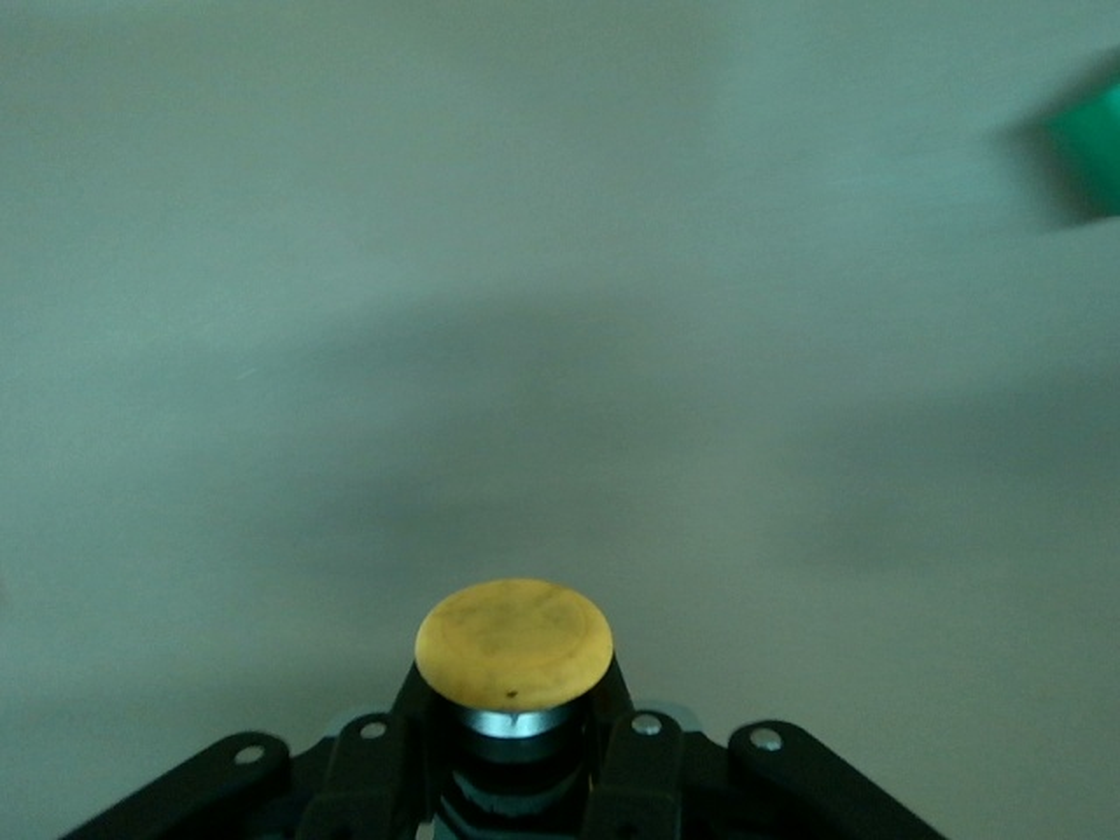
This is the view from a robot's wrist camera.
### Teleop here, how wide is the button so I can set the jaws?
Roughly 4.0 centimetres.

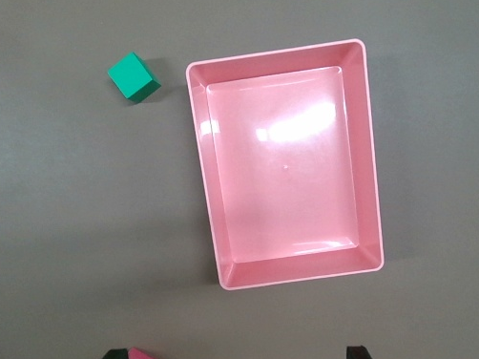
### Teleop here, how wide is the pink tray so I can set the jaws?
Roughly 24.3 centimetres.

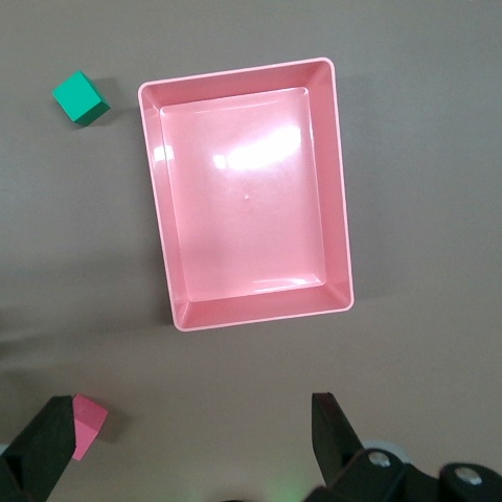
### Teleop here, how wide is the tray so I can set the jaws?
Roughly 24.3 centimetres.

